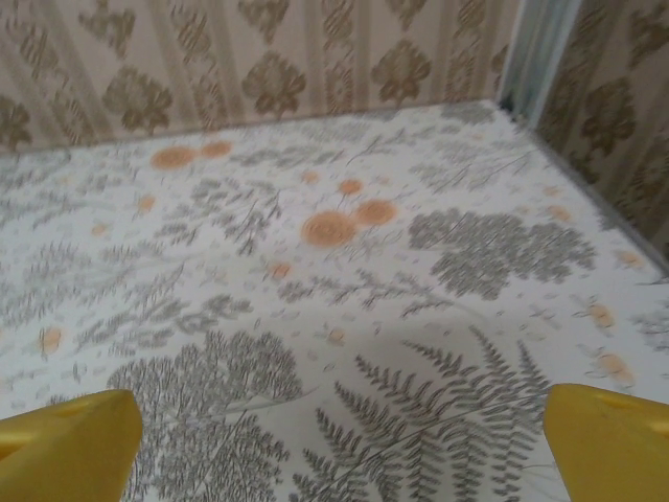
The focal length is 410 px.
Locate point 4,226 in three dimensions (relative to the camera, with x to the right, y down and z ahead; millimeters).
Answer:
(-266, -19, 322)

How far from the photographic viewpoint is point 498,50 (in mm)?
454

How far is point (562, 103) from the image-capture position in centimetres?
43.6

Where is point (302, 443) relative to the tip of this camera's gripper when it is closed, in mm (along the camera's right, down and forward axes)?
(-18, 60, 107)

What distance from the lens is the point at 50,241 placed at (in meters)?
0.31

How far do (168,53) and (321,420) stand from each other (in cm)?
36.9

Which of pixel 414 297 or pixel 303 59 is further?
pixel 303 59

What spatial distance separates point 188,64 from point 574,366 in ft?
1.36

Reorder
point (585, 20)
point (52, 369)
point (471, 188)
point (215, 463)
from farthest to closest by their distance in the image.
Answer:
1. point (585, 20)
2. point (471, 188)
3. point (52, 369)
4. point (215, 463)

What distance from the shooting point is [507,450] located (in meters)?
0.20

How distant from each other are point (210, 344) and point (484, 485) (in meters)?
0.16

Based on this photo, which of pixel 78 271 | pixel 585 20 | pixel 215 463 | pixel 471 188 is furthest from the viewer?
pixel 585 20

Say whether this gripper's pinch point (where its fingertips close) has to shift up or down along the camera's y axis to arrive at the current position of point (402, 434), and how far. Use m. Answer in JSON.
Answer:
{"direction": "down", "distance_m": 0.056}

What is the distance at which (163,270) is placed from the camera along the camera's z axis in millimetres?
284

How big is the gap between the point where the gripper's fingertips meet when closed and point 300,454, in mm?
124

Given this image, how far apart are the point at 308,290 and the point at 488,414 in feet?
0.42

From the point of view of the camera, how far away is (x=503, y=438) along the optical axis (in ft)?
0.66

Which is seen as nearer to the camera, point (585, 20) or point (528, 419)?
point (528, 419)

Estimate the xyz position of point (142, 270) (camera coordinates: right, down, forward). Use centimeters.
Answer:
(-13.7, 1.4, 28.5)

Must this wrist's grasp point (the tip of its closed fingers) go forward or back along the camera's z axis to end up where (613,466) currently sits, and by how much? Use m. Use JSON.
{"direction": "back", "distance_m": 0.021}

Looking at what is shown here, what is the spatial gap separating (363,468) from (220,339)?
0.360 ft

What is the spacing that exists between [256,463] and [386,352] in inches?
3.53

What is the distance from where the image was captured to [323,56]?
0.42m

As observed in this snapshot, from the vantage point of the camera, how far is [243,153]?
1.268 feet

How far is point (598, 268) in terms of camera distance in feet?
0.91

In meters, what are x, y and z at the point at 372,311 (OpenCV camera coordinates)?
(0.022, 0.038, 0.256)

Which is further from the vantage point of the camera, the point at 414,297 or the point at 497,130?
the point at 497,130
